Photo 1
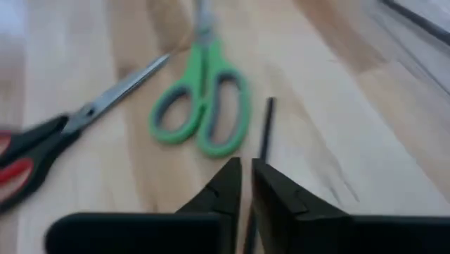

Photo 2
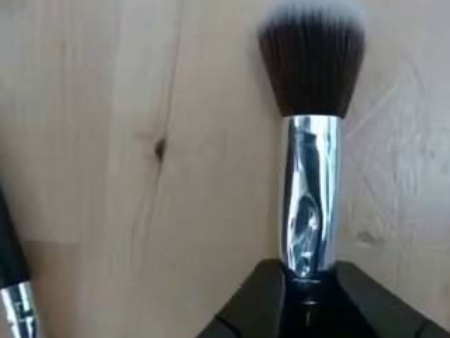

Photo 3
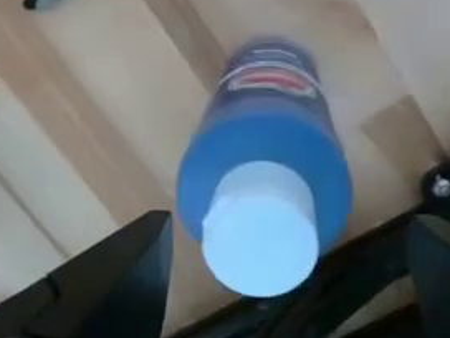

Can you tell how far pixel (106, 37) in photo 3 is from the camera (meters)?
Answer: 0.274
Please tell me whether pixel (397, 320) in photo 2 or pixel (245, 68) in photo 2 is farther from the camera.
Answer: pixel (245, 68) in photo 2
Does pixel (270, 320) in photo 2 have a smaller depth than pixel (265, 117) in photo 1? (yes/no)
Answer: yes
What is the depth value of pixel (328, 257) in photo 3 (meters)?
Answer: 0.303
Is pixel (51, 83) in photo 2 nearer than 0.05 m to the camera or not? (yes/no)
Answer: no
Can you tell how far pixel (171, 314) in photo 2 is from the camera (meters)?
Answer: 0.092
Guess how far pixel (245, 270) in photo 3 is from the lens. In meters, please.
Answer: 0.124
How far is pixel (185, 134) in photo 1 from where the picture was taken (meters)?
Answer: 0.171
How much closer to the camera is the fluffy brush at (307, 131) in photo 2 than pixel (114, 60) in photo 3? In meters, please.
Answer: 0.190
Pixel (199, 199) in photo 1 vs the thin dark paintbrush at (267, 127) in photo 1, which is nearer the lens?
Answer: pixel (199, 199) in photo 1
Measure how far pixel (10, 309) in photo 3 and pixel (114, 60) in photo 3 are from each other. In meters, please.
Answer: 0.224
